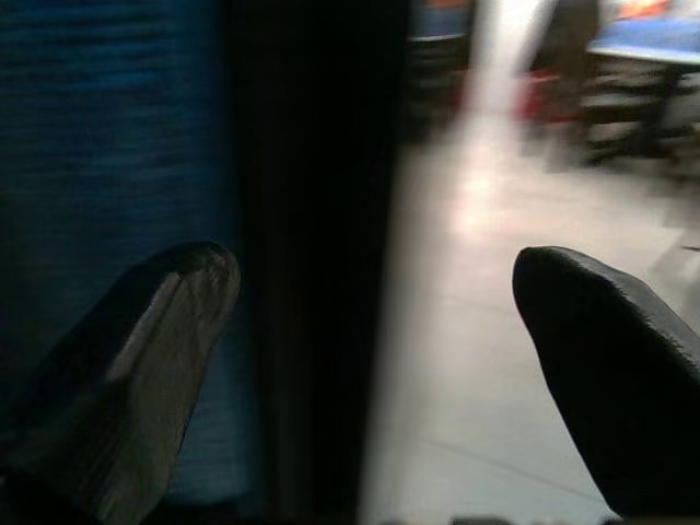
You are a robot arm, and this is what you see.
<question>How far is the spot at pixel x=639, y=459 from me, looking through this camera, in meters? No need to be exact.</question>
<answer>0.06m.</answer>
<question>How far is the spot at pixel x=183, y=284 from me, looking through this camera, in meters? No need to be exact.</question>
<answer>0.07m.</answer>
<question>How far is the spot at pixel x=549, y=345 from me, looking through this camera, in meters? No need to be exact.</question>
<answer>0.09m.</answer>
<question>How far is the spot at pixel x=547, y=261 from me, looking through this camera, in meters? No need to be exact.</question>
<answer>0.09m.</answer>
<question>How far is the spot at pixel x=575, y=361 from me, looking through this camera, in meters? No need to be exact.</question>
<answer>0.08m.</answer>
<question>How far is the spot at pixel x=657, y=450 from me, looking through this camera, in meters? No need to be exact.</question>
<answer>0.06m.</answer>
